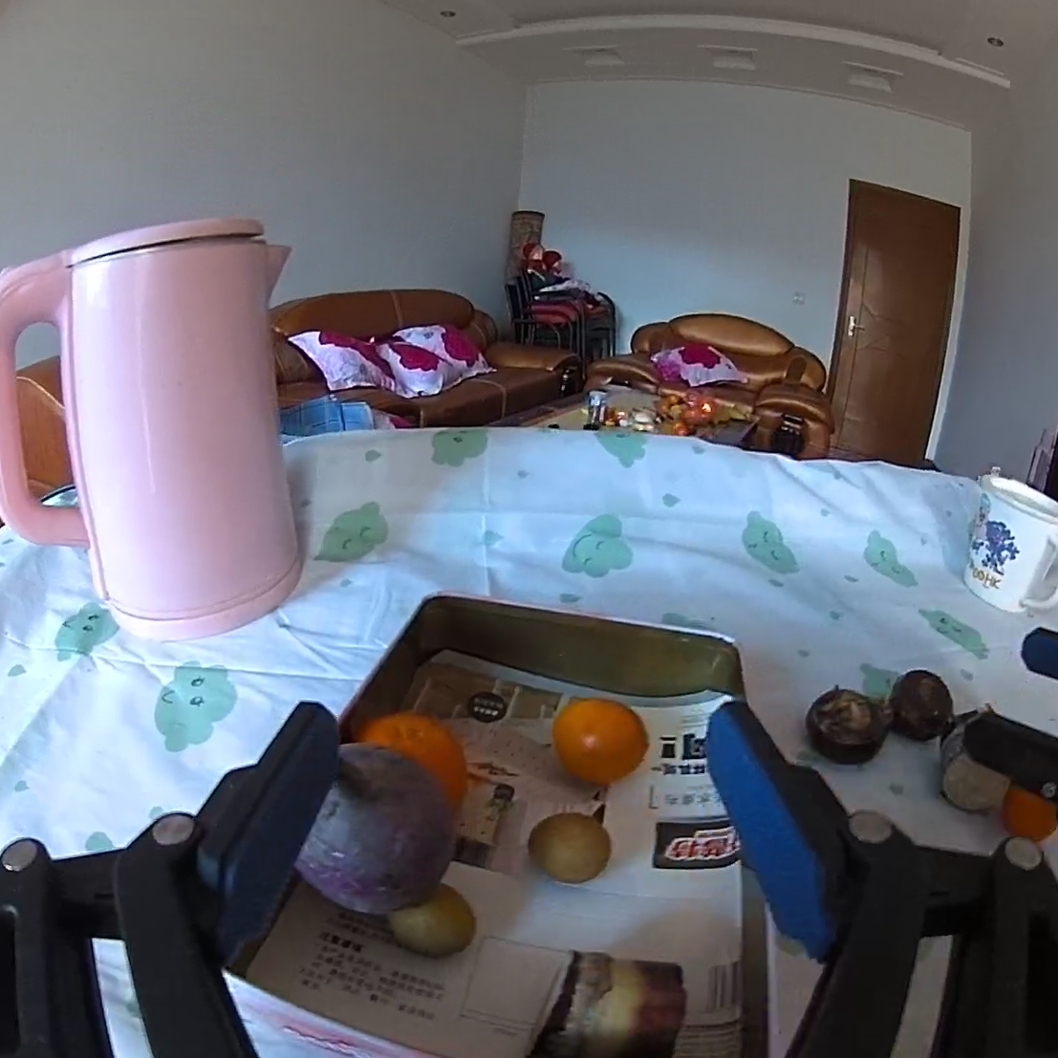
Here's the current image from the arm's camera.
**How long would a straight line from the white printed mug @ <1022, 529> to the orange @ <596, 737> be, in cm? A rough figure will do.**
41 cm

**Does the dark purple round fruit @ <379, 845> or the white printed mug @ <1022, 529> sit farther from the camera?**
the white printed mug

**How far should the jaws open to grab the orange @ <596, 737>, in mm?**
38 mm

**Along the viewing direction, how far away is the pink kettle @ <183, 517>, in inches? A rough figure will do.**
11 in

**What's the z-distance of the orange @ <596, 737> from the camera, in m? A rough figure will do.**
0.22 m

